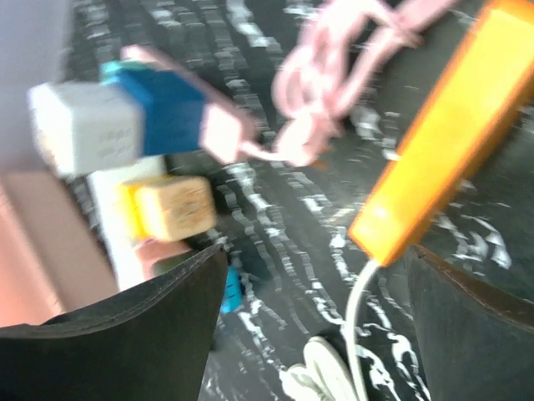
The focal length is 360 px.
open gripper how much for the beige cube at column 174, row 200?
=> That'd be about 7.7 centimeters.
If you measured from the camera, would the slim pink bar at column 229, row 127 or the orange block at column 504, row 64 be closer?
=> It looks like the orange block is nearer.
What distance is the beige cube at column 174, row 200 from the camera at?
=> It's roughly 35.3 centimeters from the lens.
